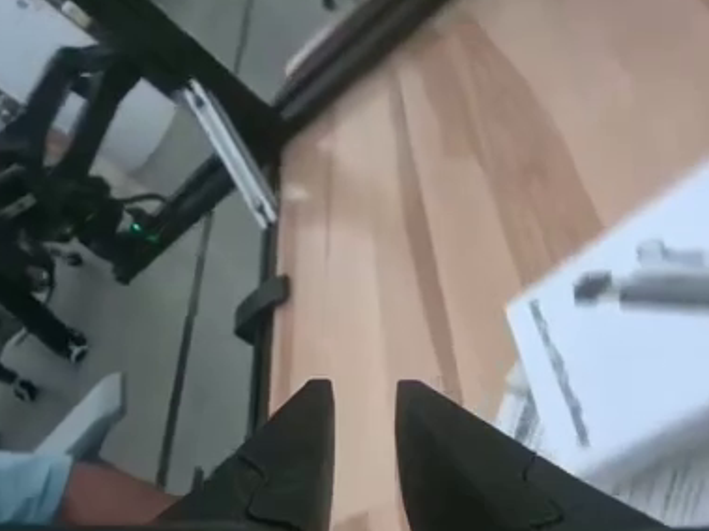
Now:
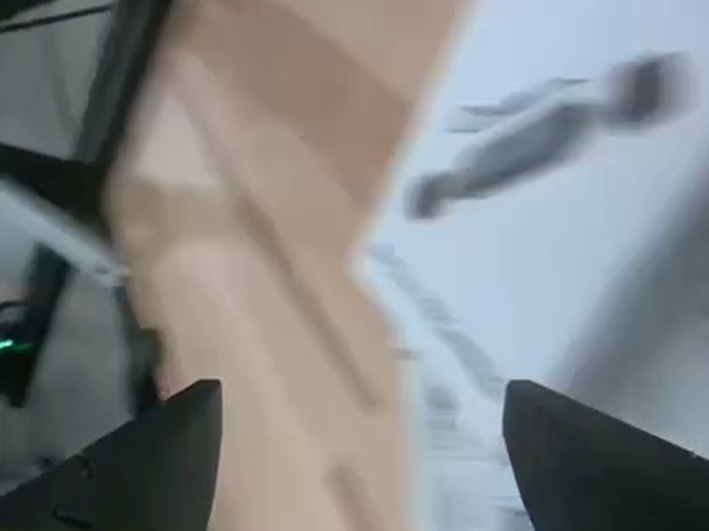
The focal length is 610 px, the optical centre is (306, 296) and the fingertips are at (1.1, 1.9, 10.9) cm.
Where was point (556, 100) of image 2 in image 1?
out of view
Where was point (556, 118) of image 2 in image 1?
out of view
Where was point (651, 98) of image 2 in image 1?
out of view
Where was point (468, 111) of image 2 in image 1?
[655, 244]
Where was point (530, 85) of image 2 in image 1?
out of view
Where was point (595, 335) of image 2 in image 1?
[674, 432]
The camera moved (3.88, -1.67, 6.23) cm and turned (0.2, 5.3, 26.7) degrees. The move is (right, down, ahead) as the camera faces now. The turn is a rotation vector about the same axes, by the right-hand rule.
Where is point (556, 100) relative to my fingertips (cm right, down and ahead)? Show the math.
Same point in image 1: out of view, so can't triangulate
Depth ≈ 13.0 cm
Right of the camera = (x − centre x) × depth / focal length = (556 − 306) × 13.0 / 610 = 5.3 cm
Down from the camera = (y − centre y) × depth / focal length = (100 − 296) × 13.0 / 610 = -4.2 cm
From the fingertips = (right, down, depth) − fingertips = (5.3, -4.2, 13.0) − (1.1, 1.9, 10.9) = (4.2, -6.1, 2.1) cm
Between the fingers? no
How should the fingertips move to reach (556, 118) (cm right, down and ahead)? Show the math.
Same point in image 1: out of view, so can't triangulate
Depth ≈ 13.0 cm
Right of the camera = (x − centre x) × depth / focal length = (556 − 306) × 13.0 / 610 = 5.3 cm
Down from the camera = (y − centre y) × depth / focal length = (118 − 296) × 13.0 / 610 = -3.8 cm
From the fingertips = (right, down, depth) − fingertips = (5.3, -3.8, 13.0) − (1.1, 1.9, 10.9) = (4.2, -5.7, 2.1) cm
Between the fingers? no
